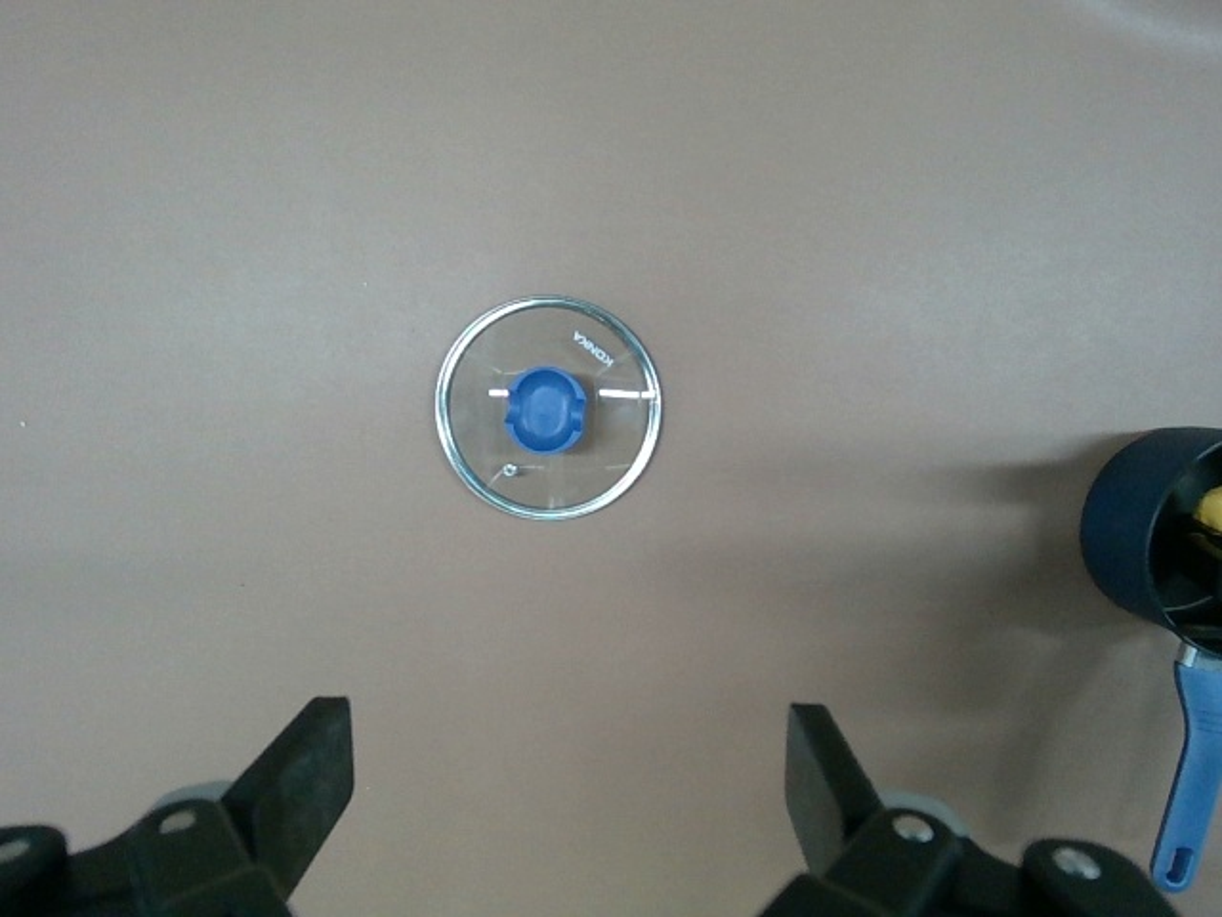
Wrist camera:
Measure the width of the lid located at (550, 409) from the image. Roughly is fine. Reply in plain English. It measures about 172 mm.
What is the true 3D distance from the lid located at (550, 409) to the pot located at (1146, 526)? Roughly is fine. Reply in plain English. roughly 426 mm
